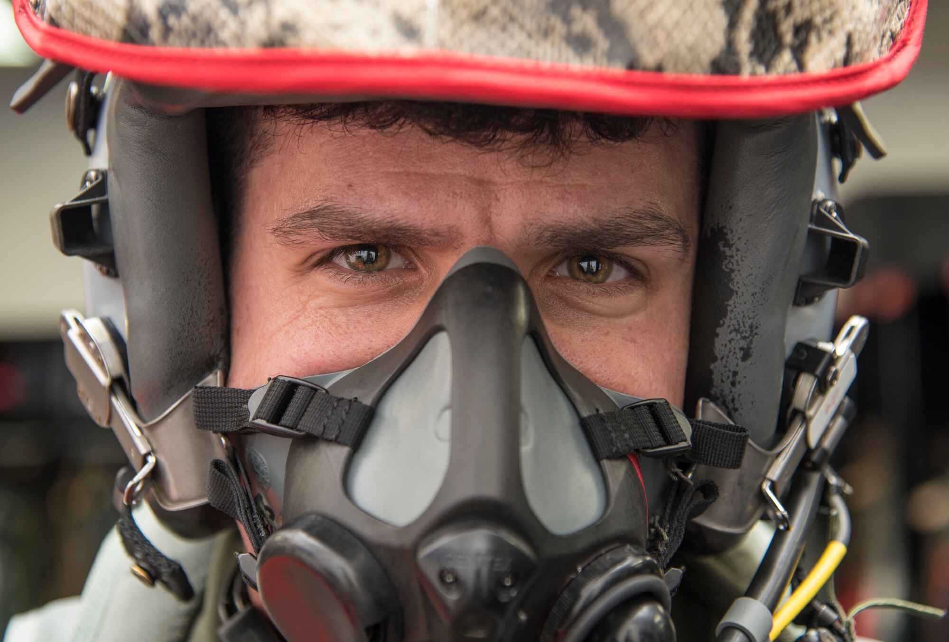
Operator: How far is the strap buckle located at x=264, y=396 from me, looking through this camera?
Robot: 35 cm
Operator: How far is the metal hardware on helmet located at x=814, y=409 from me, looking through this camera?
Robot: 40 cm
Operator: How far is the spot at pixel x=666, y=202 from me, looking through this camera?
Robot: 37 cm
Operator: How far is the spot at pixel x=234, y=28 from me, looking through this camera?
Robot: 27 cm
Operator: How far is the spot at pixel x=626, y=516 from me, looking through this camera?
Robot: 33 cm
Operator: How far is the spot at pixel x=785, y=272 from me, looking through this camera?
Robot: 39 cm
